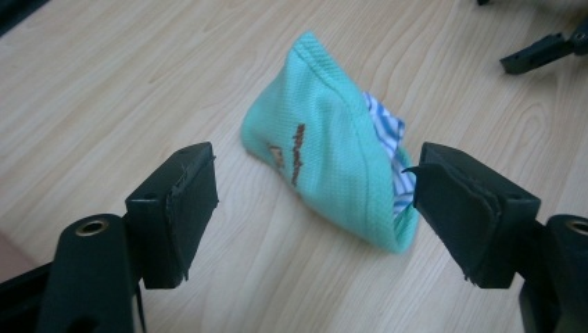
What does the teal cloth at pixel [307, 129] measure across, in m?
0.067
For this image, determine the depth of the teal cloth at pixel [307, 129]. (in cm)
19.7
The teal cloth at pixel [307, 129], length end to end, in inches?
5.4
